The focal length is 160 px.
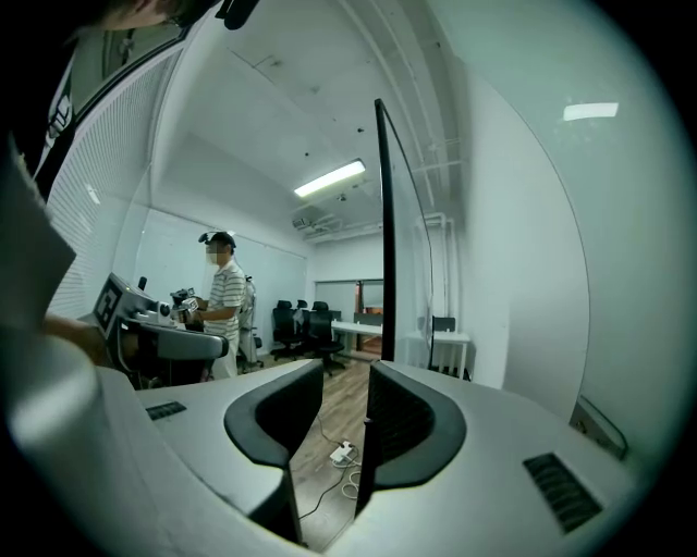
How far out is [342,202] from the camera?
3.704 metres

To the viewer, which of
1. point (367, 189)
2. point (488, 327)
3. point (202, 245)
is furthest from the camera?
point (367, 189)

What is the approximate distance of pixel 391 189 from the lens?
22.5cm

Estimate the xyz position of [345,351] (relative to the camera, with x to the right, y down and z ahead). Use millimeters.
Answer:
(-65, 1708, 3496)

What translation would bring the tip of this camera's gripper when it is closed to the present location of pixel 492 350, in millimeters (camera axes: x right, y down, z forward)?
(1419, 679, 1110)

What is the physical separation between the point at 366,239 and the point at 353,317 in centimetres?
182.5

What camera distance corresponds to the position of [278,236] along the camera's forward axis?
11.899 feet

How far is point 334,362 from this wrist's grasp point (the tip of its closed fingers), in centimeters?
326.4

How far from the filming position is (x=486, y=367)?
1.324 metres

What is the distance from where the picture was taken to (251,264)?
119.82 inches

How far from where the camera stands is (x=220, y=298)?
1.081 metres

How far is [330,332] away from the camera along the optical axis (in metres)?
3.080

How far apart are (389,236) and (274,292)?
12.207 ft

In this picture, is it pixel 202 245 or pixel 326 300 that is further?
pixel 326 300

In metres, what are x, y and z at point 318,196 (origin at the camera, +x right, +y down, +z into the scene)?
(-0.715, -1.905, 3.627)

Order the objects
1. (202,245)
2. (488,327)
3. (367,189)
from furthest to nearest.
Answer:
(367,189)
(202,245)
(488,327)

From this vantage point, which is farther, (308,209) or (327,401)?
(308,209)

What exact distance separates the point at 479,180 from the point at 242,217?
3880 millimetres

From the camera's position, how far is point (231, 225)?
268.8cm

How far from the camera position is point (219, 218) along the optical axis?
8.159 ft

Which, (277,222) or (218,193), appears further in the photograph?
(277,222)

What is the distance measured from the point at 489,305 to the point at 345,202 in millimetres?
3442

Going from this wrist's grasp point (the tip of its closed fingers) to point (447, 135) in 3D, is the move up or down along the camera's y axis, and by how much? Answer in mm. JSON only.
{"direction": "up", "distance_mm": 1986}

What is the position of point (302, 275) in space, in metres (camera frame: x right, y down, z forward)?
(-1.223, -0.016, 4.211)

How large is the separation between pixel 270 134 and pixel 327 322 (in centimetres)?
356.6

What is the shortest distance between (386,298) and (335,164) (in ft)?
10.802

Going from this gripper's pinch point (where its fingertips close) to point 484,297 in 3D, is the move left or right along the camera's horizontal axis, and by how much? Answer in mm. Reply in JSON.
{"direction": "right", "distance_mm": 1638}
